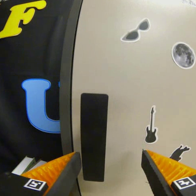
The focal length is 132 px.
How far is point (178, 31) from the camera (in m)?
0.16
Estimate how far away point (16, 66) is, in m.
0.56
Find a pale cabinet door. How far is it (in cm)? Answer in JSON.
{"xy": [160, 109], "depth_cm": 17.4}
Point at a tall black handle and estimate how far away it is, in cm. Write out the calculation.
Location: (94, 136)
Endpoints: (80, 136), (106, 138)
Size in the image = sqrt((106 - 80)^2 + (138 - 136)^2) = 26 px
Actual size ≈ 3.5 cm
Depth = focal length * actual size / size in the image = 132 * 3.5 / 26 = 17.8 cm
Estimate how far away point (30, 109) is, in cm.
56.7
